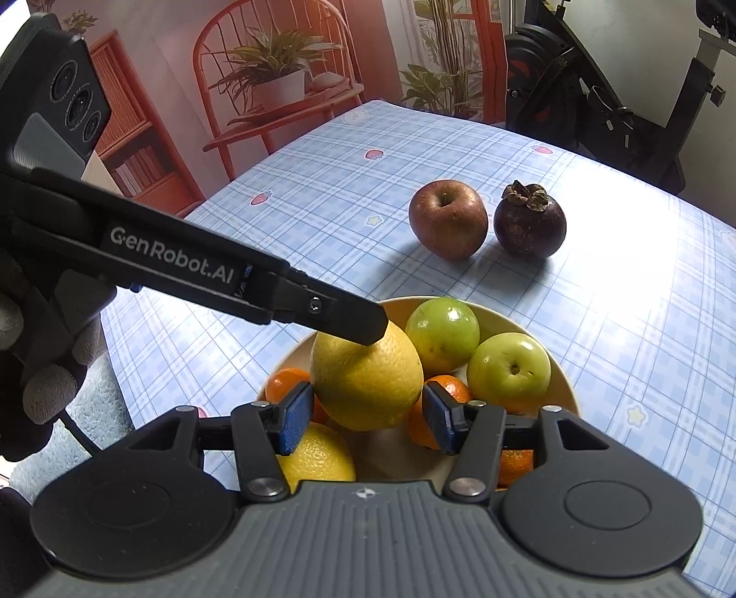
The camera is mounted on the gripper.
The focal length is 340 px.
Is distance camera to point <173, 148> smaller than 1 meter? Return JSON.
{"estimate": true}
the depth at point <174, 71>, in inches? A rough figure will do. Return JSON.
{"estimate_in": 24}
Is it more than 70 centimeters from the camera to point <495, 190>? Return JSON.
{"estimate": false}
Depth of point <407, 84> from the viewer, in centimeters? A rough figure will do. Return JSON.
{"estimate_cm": 85}
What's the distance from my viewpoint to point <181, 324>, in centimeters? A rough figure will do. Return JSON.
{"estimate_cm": 31}
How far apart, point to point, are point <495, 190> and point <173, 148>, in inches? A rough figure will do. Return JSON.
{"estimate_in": 33}
